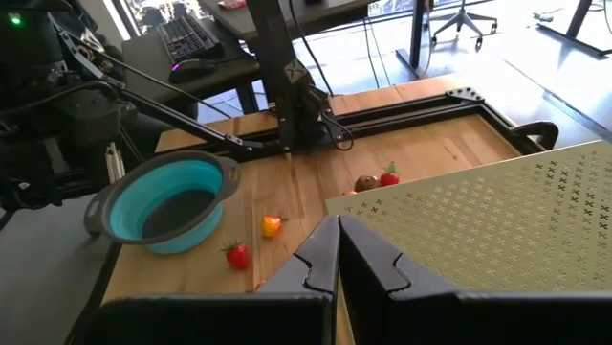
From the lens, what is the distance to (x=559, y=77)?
222.3 centimetres

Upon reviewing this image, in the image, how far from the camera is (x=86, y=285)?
143.3 cm

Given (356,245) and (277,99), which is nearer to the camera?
(356,245)

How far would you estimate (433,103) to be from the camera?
696 millimetres

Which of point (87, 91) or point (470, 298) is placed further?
point (87, 91)

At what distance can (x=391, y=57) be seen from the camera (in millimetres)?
2768

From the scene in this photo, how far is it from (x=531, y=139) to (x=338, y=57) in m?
2.586

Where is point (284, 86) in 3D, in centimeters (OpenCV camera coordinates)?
(-4.9, -15.1, 54.8)

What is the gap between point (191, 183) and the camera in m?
0.580

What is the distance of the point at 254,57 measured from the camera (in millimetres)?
874

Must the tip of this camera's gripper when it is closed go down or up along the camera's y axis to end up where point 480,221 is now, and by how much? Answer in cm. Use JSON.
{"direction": "down", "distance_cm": 2.7}

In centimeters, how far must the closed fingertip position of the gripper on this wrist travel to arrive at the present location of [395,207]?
21.2

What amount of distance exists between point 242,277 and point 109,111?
27.4cm

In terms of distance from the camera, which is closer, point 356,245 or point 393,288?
point 393,288

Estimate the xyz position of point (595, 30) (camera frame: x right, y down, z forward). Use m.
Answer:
(2.388, -1.195, 2.593)

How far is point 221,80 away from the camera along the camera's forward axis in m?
0.825

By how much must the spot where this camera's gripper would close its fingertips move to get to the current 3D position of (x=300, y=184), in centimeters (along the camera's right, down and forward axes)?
(-3.1, 0.4, 46.5)

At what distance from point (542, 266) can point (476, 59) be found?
9.269 ft

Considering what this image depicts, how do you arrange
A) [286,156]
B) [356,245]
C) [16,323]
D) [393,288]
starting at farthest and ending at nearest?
[16,323], [286,156], [356,245], [393,288]

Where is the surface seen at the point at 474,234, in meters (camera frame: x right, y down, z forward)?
(0.144, 0.055, 0.273)

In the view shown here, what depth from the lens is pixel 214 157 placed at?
1.766ft

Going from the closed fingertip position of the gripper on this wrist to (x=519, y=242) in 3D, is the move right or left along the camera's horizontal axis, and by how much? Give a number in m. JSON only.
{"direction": "right", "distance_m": 0.166}

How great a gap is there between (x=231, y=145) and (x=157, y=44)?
2.243ft

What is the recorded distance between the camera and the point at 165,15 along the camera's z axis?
314.5 cm

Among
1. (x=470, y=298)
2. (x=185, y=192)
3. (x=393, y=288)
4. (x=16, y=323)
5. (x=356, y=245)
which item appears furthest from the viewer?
(x=16, y=323)

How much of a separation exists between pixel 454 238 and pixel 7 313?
1961 millimetres

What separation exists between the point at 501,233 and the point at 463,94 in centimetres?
49.9
